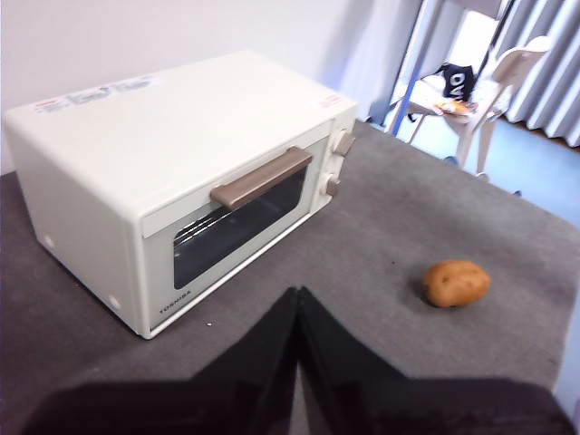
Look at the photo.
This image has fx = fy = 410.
Prompt: how far away is the oven handle from the camera in this shot
Reply in plain English.
Response: 0.385 meters or so.

Prompt: quick check: the oven handle left or right of the tool tip
Reply in plain English.
Response: Left, as far as I can tell.

